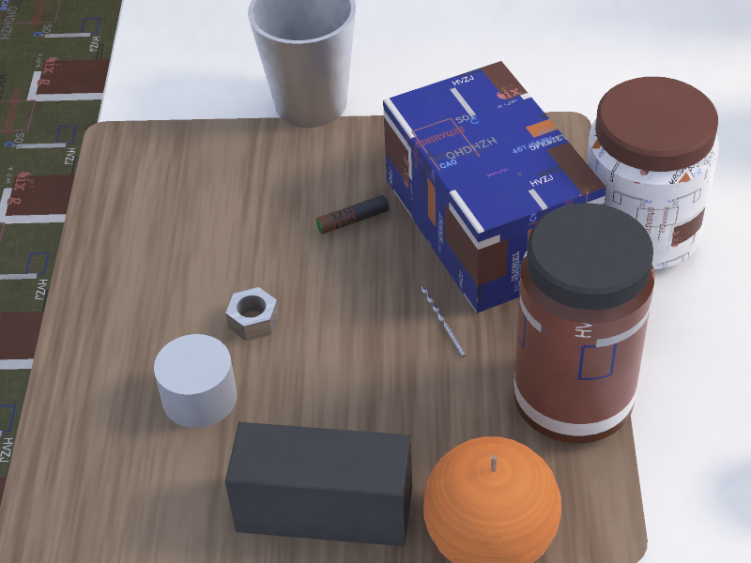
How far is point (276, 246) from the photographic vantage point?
0.829 meters

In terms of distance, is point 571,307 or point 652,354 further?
point 652,354

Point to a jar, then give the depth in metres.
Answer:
(657, 159), 0.737 metres

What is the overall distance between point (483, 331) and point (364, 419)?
0.292ft

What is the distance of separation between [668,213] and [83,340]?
33.5cm

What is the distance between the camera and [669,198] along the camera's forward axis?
2.476ft

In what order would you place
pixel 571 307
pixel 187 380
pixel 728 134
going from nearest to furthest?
pixel 571 307 < pixel 187 380 < pixel 728 134

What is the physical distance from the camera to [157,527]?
702 mm

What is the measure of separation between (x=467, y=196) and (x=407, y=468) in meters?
0.164

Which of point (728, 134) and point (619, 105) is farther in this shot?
point (728, 134)

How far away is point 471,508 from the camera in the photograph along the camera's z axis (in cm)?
63.8

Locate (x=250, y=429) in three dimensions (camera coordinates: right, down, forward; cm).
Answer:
(-6.2, 7.3, 68.3)

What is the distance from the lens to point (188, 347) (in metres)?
0.742

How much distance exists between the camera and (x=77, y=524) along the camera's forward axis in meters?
0.705

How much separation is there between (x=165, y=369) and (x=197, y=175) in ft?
0.591

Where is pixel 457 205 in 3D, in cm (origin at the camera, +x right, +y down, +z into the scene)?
(4.5, -4.1, 75.4)

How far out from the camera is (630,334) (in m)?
0.663

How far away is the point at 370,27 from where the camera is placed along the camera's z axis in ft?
3.180
